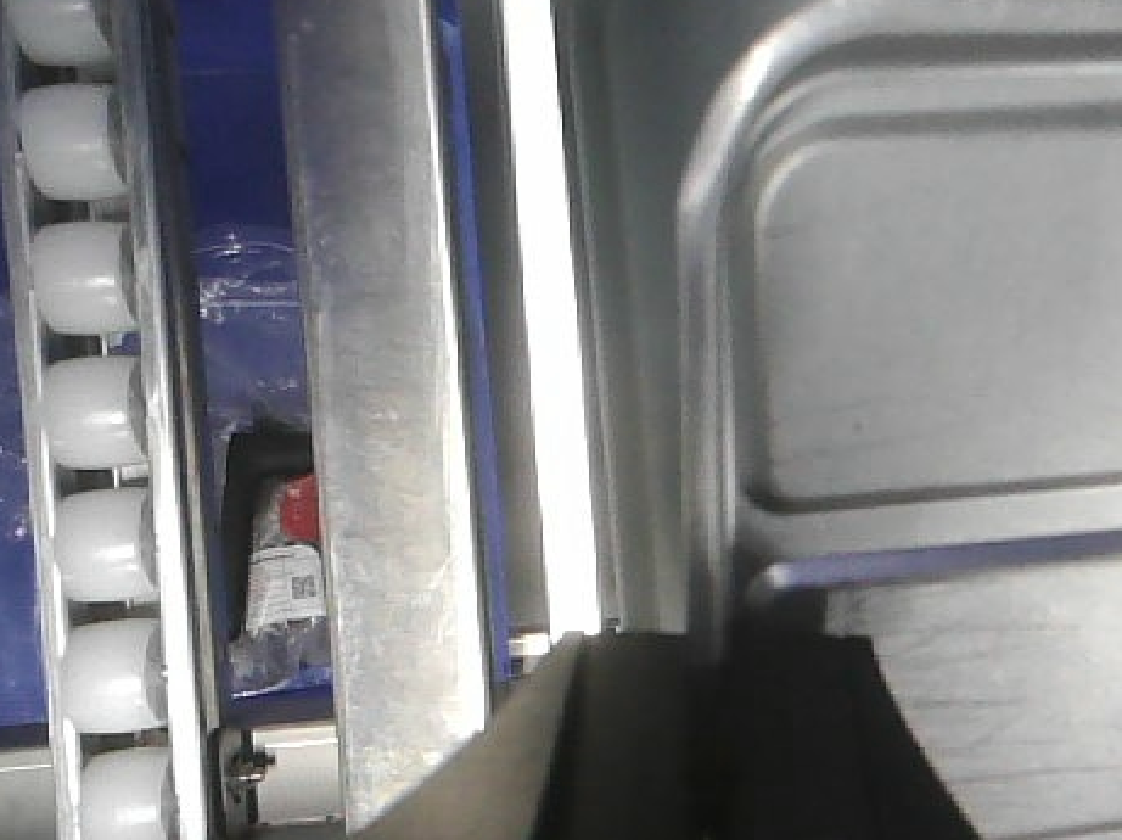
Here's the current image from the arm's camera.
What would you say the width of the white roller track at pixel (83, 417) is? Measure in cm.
2.6 centimetres
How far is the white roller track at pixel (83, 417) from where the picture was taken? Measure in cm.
32.7 centimetres
